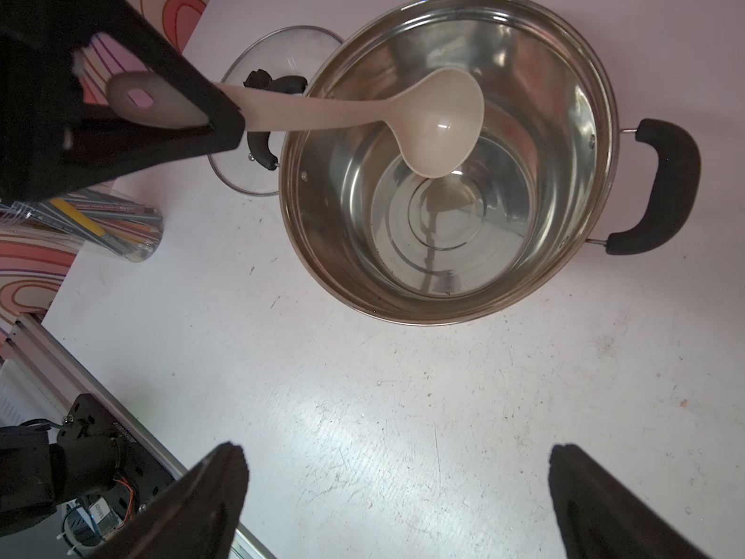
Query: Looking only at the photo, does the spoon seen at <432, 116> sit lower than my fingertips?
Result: no
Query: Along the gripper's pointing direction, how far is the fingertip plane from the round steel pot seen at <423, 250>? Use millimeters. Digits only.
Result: 275
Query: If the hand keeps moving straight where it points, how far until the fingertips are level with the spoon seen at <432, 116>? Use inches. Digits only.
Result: 10.9
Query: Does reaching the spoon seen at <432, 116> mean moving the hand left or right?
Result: right
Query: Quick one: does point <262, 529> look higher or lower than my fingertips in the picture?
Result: lower
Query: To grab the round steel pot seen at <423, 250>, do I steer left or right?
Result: right
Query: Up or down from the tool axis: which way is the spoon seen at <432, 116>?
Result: up
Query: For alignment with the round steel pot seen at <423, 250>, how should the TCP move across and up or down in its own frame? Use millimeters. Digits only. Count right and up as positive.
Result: 20, -43
